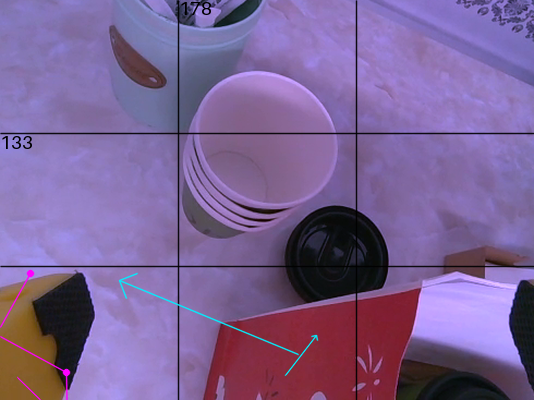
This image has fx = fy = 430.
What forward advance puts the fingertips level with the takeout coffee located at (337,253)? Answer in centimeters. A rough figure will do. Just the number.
23
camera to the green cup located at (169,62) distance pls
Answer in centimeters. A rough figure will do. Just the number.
30
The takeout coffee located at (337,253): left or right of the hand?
right
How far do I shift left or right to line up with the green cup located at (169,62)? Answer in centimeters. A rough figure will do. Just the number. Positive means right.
-9
